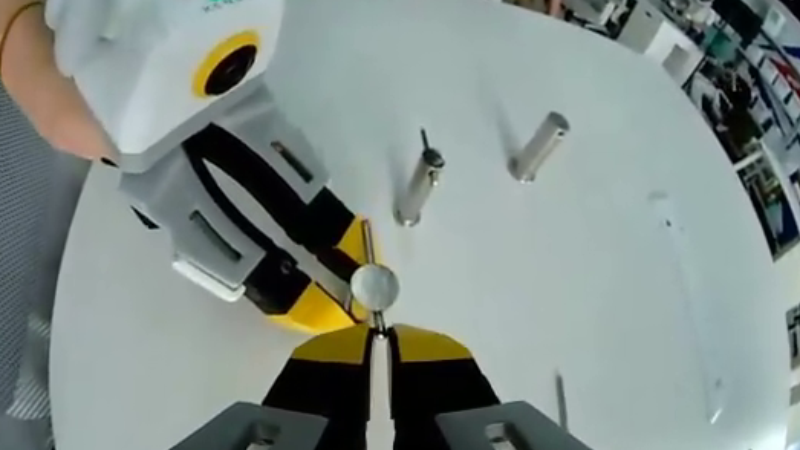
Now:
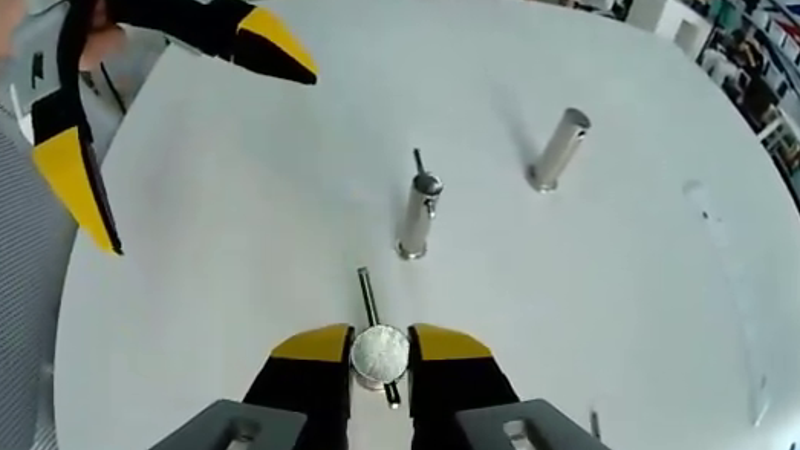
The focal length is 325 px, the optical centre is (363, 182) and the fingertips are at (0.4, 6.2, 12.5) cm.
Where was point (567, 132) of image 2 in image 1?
[548, 132]
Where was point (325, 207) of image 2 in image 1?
[331, 170]
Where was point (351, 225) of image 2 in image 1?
[352, 188]
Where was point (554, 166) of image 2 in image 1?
[534, 160]
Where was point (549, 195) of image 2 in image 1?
[527, 186]
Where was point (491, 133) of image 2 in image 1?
[479, 125]
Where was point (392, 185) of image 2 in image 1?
[392, 158]
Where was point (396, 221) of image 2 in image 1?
[396, 189]
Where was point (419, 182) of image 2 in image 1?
[428, 155]
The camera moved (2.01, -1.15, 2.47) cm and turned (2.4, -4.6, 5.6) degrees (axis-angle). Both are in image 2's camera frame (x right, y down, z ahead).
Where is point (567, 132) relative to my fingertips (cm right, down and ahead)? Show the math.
Same point in image 1: (548, 132)
Lens distortion: too large to triangulate
Depth by eye ≈ 17.7 cm
Right of the camera ≈ 13.0 cm
Down from the camera ≈ -3.2 cm
From the fingertips = (right, down, depth) - fingertips = (13.0, -3.2, 17.7) - (0.4, 6.2, 12.5) = (12.6, -9.4, 5.2) cm
Between the fingers? no
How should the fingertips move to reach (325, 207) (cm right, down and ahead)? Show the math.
Same point in image 1: (331, 170)
Lens distortion: small
With the camera's turn undone = (331, 170) rotated by (-2.4, 4.6, -5.6) degrees = (357, 186)
Shift in x = 357 - 325 = 32 px
Pixels from centre = 357 - 363 = -6 px
Depth = (focal length * move right - pixels from centre * move ahead) / shift = (325 * 2.01 - (-6) * 2.47) / 32 = (653.25 - (-14.82)) / 32 = 668.07 / 32 = 20.9 cm
Right of the camera = (x - centre x) * depth / focal length = (325 - 363) * 20.9 / 325 = -2.4 cm
Down from the camera = (y - centre y) * depth / focal length = (207 - 182) * 20.9 / 325 = 1.6 cm
From the fingertips = (right, down, depth) - fingertips = (-2.4, 1.6, 20.9) - (0.4, 6.2, 12.5) = (-2.8, -4.6, 8.4) cm
Between the fingers? no
